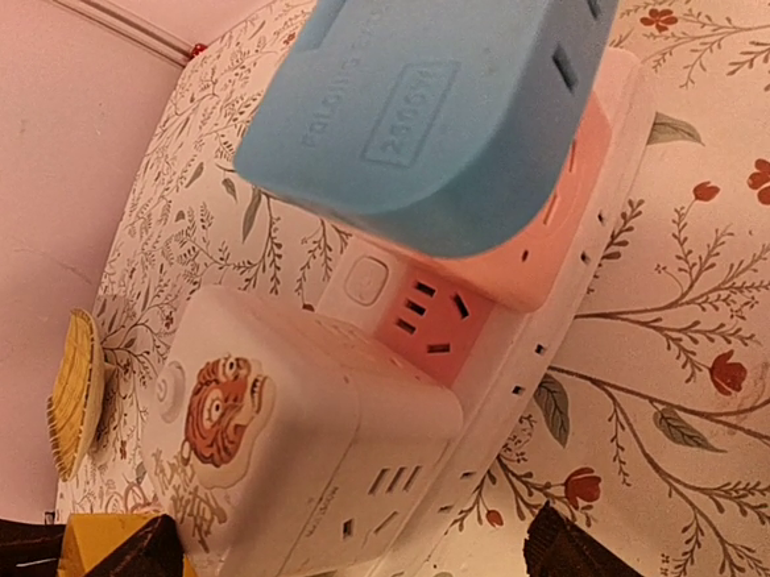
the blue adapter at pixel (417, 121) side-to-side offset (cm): right 0.6
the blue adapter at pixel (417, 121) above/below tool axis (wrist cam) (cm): up 8.7
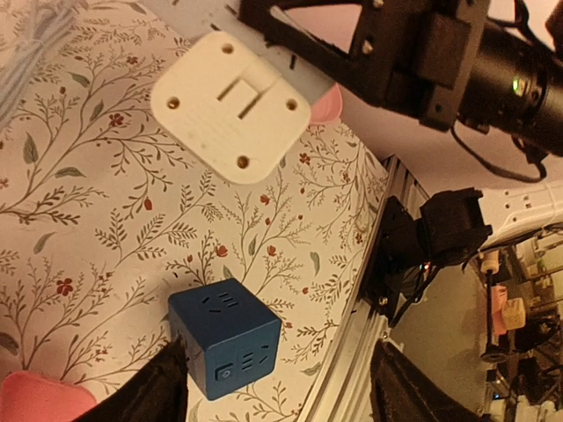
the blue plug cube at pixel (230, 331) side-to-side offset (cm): left 3.0
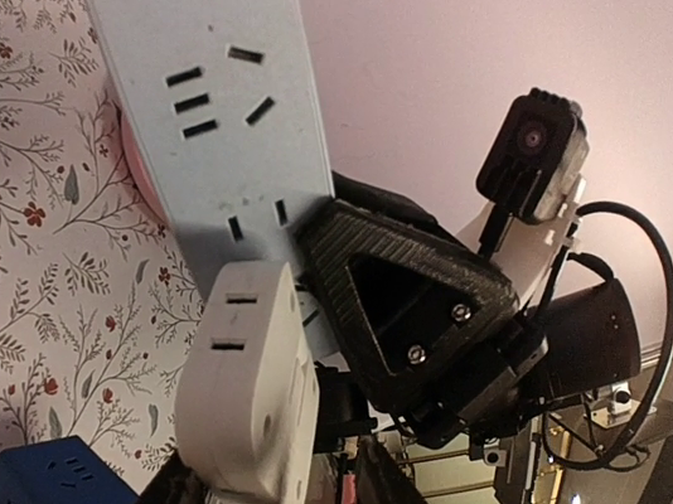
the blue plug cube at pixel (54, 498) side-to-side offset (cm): left 10.2
